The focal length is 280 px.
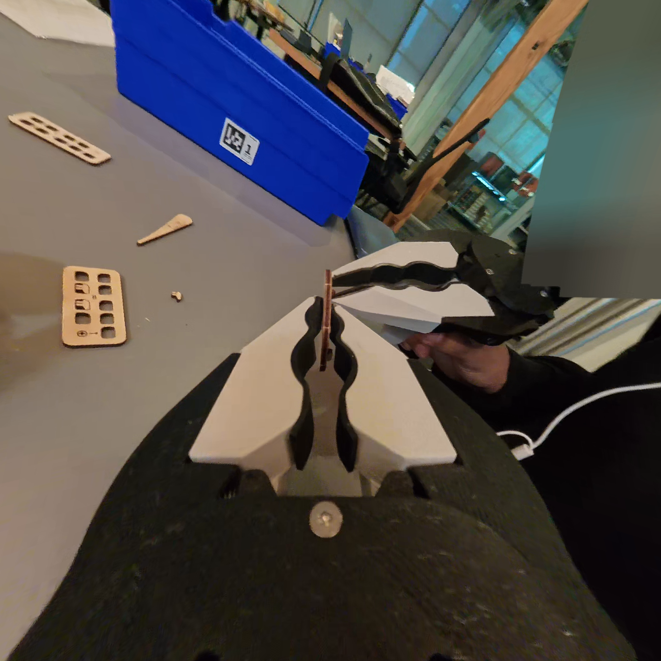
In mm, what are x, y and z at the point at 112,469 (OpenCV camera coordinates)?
(-92, 59, 117)

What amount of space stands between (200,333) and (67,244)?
0.302 feet

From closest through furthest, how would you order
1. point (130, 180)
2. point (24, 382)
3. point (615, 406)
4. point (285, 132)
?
point (24, 382) → point (615, 406) → point (130, 180) → point (285, 132)

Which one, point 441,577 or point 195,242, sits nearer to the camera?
point 441,577

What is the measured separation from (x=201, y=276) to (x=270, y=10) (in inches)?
193.42

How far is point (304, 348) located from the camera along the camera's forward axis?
0.102m

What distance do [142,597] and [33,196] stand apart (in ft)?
0.789

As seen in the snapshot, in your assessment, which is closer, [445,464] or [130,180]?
[445,464]

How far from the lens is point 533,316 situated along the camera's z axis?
178 millimetres

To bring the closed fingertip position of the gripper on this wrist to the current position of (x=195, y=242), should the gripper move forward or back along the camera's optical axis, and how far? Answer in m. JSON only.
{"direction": "forward", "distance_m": 0.075}

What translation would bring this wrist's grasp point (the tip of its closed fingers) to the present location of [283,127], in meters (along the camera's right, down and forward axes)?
(-0.051, -0.207, 0.149)

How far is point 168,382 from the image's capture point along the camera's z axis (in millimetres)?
151

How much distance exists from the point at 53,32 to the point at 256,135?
24.6cm

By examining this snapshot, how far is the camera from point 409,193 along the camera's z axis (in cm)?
182.8

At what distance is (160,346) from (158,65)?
312 mm

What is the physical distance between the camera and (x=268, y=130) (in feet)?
1.006

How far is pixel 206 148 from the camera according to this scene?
1.084ft

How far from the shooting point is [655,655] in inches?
4.78

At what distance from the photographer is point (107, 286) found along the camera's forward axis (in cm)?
16.3

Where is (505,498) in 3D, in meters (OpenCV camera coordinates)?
(0.036, 0.035, 0.057)

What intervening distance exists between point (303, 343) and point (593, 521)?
0.220 metres

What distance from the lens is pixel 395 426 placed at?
7.2 centimetres

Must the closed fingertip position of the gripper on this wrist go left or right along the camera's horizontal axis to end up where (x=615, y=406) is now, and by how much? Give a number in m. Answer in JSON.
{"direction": "right", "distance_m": 0.195}

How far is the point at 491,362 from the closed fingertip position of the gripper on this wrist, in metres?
0.167

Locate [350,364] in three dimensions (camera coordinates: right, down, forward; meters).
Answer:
(0.007, 0.012, 0.097)

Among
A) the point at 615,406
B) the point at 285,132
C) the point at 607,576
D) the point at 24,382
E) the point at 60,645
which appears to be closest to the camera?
the point at 60,645

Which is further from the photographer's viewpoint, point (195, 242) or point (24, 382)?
point (195, 242)
